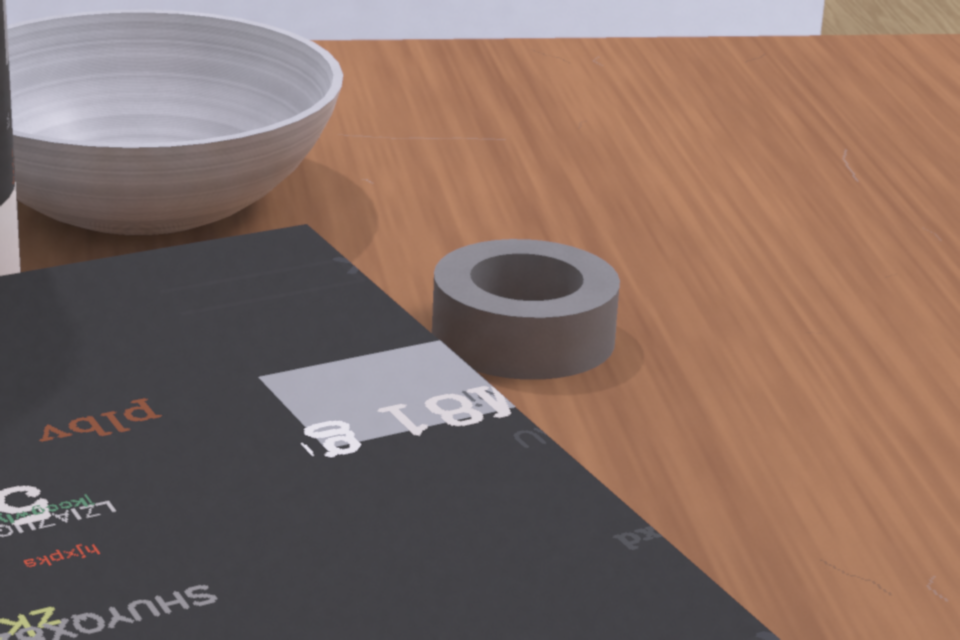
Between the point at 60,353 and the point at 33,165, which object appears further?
the point at 33,165

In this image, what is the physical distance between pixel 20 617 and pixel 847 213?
36.8 centimetres

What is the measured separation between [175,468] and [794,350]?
0.212 m

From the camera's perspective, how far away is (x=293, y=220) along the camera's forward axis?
68.1 centimetres

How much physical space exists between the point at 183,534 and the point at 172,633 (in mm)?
36

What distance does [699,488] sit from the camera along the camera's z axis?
1.775 feet

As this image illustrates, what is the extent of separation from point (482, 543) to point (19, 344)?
0.140m

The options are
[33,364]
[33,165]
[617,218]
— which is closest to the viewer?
[33,364]

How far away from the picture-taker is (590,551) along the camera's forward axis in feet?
1.478

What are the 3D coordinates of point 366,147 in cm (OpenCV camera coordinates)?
(-3.9, -5.9, 74.1)

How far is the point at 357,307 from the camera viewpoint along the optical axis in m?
0.551

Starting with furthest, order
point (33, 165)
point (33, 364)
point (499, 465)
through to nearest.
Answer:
point (33, 165), point (33, 364), point (499, 465)

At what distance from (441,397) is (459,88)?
1.010 ft

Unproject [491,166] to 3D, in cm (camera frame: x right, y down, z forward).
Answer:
(0.4, -5.2, 73.0)

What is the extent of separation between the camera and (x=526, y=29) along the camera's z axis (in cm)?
291.1

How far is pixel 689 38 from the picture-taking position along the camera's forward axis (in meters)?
0.864

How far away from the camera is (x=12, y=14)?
2.870 metres

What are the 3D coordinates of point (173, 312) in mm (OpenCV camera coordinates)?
(-77, -2, 544)

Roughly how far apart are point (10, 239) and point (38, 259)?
0.184 feet

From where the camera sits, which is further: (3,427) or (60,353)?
(60,353)

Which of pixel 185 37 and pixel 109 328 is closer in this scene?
pixel 109 328

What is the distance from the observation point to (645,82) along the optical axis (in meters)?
0.814

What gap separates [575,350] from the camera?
590 mm
